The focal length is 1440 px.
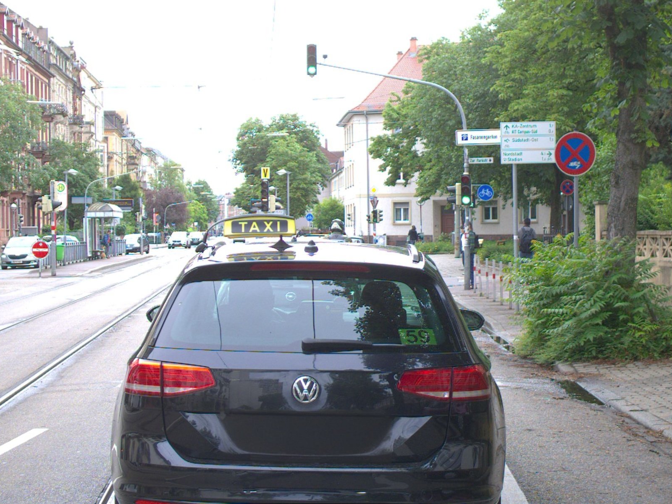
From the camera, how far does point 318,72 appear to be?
37.9m

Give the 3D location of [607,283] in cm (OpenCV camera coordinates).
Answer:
(330, 38, 1752)

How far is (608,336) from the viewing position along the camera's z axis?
16859 millimetres

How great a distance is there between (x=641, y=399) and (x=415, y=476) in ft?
28.7

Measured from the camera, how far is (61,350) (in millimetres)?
18400

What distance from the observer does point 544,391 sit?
48.8 ft

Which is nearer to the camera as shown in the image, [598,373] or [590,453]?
[590,453]

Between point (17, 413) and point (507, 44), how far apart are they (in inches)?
1805

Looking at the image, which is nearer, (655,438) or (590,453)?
(590,453)

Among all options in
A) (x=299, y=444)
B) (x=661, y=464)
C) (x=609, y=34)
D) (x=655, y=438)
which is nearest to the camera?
(x=299, y=444)

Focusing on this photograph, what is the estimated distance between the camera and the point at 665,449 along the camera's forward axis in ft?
35.5

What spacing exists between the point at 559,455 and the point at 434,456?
4714 mm

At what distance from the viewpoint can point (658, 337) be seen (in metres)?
17.0

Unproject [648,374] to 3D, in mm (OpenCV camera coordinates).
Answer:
(3464, 1347, 16011)

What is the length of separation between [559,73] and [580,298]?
102 feet

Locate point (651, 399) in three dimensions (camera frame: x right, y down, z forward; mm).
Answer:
(3031, 1408, 13883)

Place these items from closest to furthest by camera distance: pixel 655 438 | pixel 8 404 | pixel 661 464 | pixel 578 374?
pixel 661 464 → pixel 655 438 → pixel 8 404 → pixel 578 374

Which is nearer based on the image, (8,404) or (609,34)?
(8,404)

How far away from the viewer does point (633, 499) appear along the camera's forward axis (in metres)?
8.69

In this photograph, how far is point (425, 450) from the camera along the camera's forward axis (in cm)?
574

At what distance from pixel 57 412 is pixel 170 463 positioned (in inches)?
262

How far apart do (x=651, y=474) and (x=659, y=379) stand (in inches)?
238

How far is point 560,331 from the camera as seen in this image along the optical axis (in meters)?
18.0
